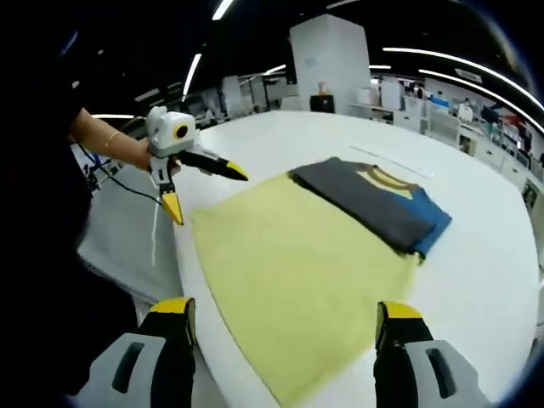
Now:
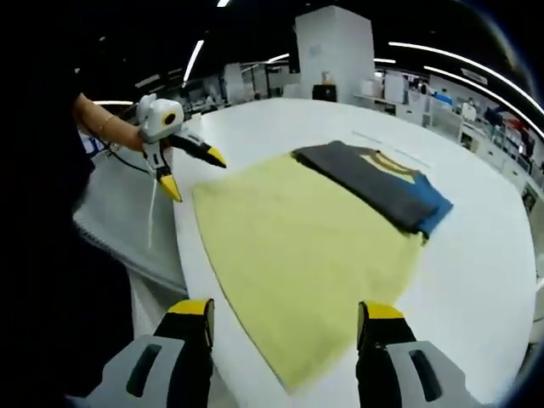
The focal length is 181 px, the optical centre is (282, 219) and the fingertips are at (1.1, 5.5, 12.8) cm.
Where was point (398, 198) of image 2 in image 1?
[394, 217]
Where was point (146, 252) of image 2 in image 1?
[149, 277]
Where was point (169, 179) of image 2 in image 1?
[172, 198]
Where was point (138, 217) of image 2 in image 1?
[140, 245]
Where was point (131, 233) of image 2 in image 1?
[134, 261]
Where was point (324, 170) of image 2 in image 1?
[320, 191]
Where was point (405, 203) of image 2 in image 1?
[401, 223]
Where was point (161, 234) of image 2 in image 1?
[162, 263]
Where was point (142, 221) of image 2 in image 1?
[144, 249]
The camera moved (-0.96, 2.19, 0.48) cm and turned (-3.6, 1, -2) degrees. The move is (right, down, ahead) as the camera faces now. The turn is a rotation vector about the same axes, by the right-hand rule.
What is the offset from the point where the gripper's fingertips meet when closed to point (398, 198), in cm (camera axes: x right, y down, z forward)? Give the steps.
Same point in image 1: (394, 217)
Lens distortion: too large to triangulate
Depth ≈ 25.2 cm
Right of the camera ≈ 19.0 cm
Down from the camera ≈ -3.4 cm
From the fingertips = (right, down, depth) - fingertips = (19.0, -3.4, 25.2) - (1.1, 5.5, 12.8) = (17.9, -8.9, 12.4) cm
Is that point where the fingertips would close? no
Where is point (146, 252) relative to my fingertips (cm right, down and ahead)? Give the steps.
Same point in image 1: (149, 277)
Lens distortion: too large to triangulate
Depth ≈ 17.6 cm
Right of the camera ≈ -17.0 cm
Down from the camera ≈ 4.2 cm
From the fingertips = (right, down, depth) - fingertips = (-17.0, 4.2, 17.6) - (1.1, 5.5, 12.8) = (-18.1, -1.3, 4.8) cm
Is that point where the fingertips would close? no
